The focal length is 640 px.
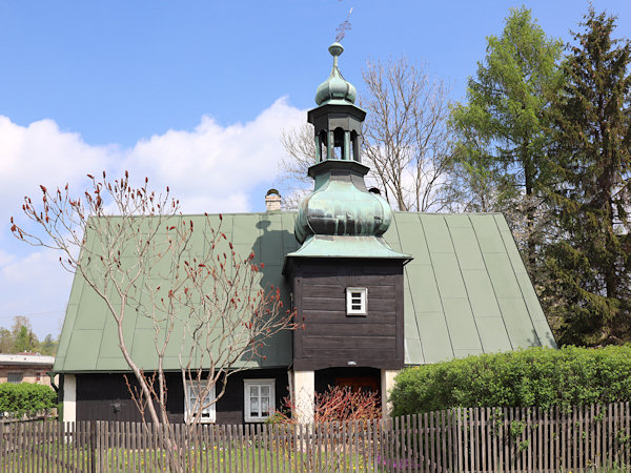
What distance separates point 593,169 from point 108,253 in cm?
1999

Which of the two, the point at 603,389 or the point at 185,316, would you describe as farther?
the point at 185,316

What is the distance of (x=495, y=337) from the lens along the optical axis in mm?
18062

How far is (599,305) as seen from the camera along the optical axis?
22469 millimetres

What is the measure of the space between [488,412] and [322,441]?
2.93m

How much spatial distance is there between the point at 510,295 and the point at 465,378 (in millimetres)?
8174

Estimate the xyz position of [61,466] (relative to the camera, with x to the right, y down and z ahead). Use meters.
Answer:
(-4.57, 4.13, 11.48)

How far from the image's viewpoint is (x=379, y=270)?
54.9 feet

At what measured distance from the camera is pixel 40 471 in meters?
12.0

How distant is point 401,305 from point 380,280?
33.4 inches

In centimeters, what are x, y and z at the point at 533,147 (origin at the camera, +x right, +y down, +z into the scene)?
(961, -391, 2811)

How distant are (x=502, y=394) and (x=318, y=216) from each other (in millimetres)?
7289

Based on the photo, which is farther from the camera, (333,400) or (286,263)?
(286,263)

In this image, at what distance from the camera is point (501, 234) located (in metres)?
21.2

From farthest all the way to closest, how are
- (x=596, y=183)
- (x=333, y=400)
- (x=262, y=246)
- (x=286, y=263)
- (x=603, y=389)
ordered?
(x=596, y=183) → (x=262, y=246) → (x=286, y=263) → (x=333, y=400) → (x=603, y=389)

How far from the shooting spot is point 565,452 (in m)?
11.3

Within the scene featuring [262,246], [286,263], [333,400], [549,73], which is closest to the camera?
[333,400]

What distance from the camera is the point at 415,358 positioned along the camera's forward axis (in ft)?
56.4

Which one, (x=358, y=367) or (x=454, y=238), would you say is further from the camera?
(x=454, y=238)

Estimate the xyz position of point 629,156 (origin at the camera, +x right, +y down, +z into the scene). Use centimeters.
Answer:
(1146, -294, 2330)

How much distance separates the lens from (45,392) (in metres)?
32.2

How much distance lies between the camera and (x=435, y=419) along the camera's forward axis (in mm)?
11469

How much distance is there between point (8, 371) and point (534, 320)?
111 feet
